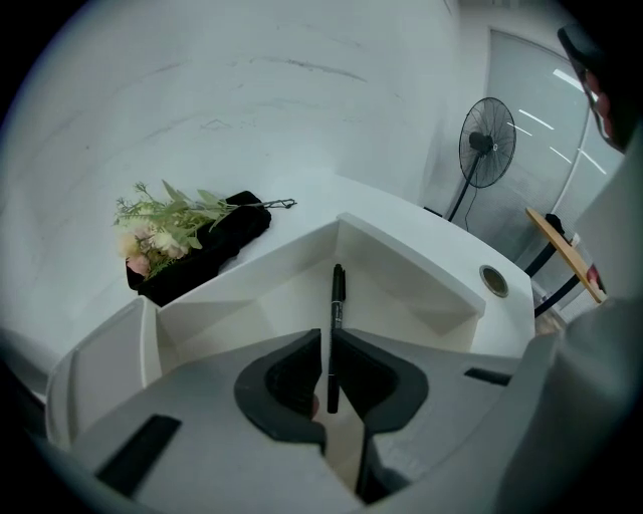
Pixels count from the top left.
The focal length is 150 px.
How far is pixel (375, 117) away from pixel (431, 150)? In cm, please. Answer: 85.0 centimetres
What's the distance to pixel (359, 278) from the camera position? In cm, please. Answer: 18.3 centimetres
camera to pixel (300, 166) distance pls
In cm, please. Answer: 37.8 centimetres
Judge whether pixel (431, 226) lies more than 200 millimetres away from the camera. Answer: yes
